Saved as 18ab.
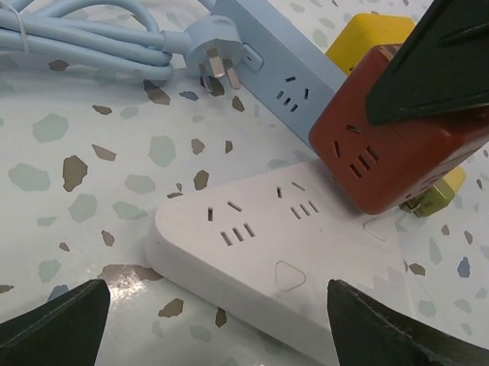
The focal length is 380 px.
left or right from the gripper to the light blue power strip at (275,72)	Right.
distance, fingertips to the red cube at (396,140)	9.5 cm.
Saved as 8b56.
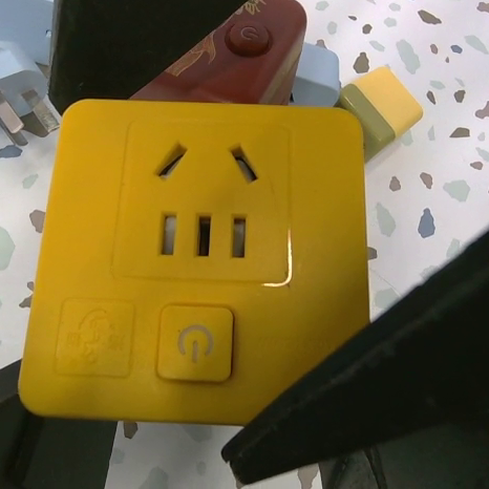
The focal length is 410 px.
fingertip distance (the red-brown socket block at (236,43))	8.9 cm.
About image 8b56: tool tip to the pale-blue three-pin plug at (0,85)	12.6 cm.
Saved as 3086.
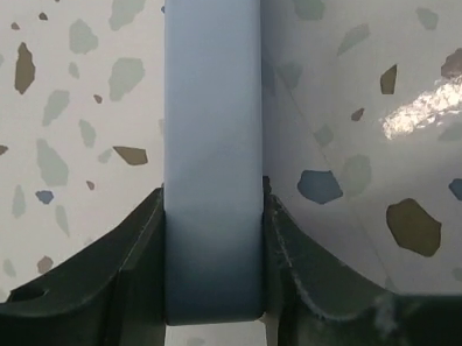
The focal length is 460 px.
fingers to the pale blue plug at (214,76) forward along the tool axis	1.7 cm.
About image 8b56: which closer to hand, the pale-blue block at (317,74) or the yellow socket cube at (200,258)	The yellow socket cube.
